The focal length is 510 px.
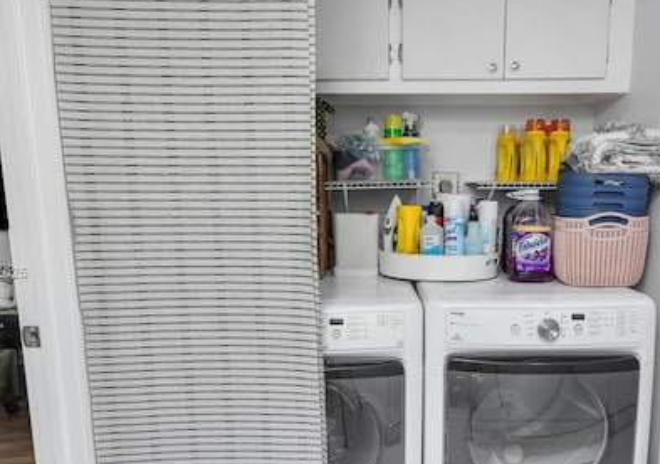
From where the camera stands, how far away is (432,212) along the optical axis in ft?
5.48

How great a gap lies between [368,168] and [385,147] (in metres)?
0.10

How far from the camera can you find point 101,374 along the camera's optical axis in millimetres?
1290

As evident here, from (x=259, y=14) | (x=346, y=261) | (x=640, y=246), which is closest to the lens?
(x=259, y=14)

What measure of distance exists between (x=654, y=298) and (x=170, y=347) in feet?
4.62

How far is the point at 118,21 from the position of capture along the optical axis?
1.22 metres

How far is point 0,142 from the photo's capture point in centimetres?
119

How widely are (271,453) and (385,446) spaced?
1.08 feet

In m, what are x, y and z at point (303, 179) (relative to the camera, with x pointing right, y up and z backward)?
(-0.06, 0.13, -1.26)

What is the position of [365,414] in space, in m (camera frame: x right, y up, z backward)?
(0.10, -0.52, -1.43)

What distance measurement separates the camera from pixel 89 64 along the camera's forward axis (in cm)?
123

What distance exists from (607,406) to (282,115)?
3.89ft

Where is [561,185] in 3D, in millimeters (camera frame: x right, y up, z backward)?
(721, 140, -1577)

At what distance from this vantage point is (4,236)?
377 centimetres

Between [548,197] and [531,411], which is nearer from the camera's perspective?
[531,411]

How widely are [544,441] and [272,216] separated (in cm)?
103

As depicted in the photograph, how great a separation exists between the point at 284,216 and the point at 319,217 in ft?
1.40

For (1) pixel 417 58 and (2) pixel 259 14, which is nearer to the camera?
(2) pixel 259 14

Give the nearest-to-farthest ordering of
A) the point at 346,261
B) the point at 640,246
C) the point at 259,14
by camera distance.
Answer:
1. the point at 259,14
2. the point at 640,246
3. the point at 346,261

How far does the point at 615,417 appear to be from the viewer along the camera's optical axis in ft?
4.54

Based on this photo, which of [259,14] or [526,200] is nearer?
[259,14]

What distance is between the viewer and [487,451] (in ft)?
4.71

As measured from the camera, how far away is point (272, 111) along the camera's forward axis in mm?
1253
